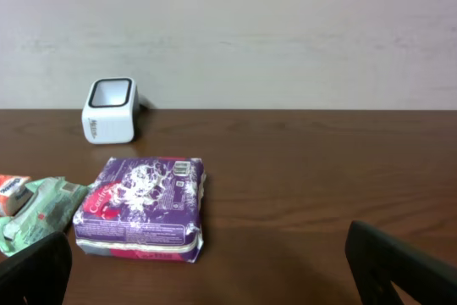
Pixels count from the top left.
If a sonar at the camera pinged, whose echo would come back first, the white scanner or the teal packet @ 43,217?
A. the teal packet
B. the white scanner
A.
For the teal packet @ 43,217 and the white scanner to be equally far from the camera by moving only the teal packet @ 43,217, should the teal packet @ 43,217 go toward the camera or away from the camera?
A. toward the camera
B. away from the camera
B.
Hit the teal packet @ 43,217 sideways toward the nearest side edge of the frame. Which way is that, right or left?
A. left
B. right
A.
